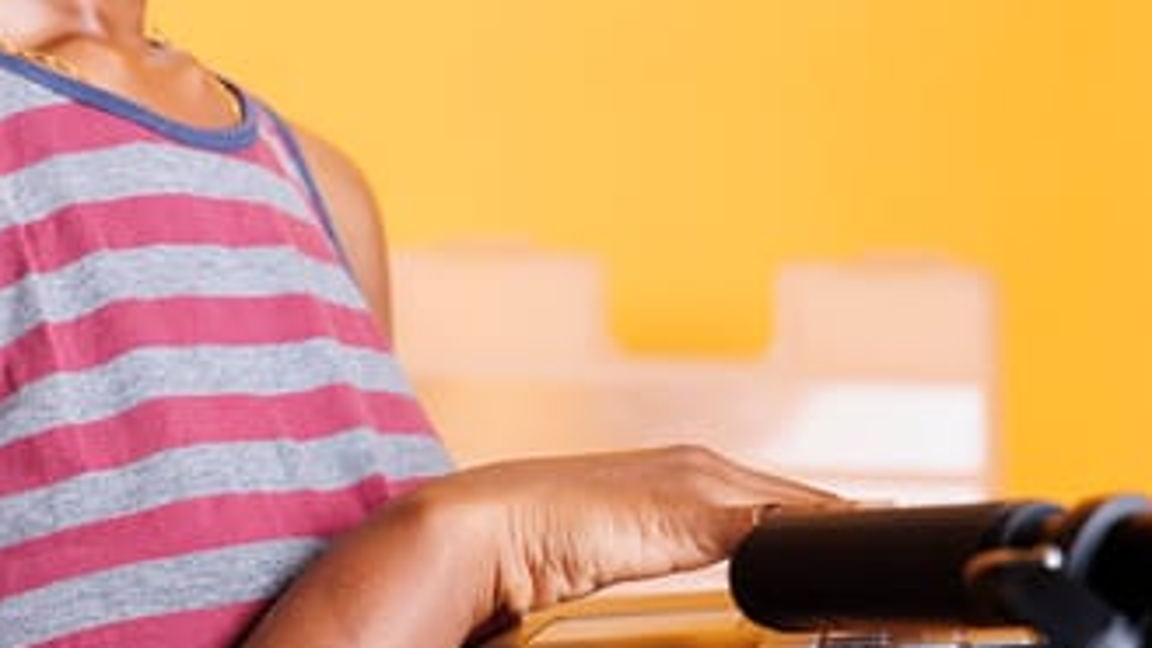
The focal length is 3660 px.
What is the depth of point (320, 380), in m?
1.44
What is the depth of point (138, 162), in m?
1.40
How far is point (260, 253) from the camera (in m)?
1.45
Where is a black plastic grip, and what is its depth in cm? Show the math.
Location: (877, 562)
Edge pixels: (730, 586), (1048, 530)
Size in the image = √((1048 − 730)² + (586 − 530)²) = 323 px
Real size ≈ 8.8 cm
Depth = focal length × real size ÷ size in the image = 3660 × 8.8 ÷ 323 = 99.7 cm
